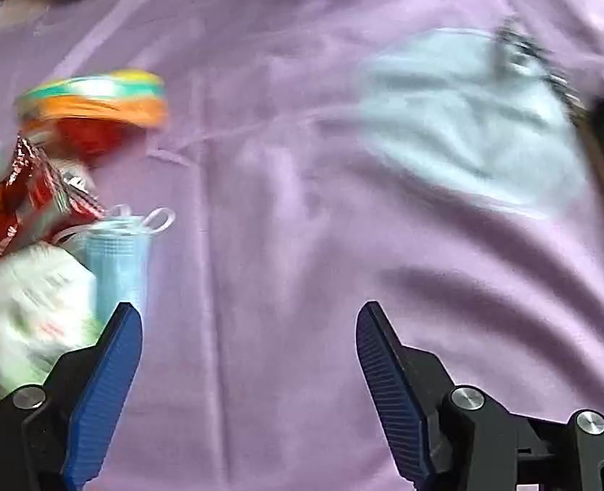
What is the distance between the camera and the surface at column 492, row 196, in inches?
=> Around 9.2 in
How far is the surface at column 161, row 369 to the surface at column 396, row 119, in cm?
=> Around 20.5 cm
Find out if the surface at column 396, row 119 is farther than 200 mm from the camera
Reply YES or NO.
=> YES
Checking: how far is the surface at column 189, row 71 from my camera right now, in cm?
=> Around 32.6 cm
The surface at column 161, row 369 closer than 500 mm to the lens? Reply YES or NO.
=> YES
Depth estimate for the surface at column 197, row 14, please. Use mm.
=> Around 359 mm
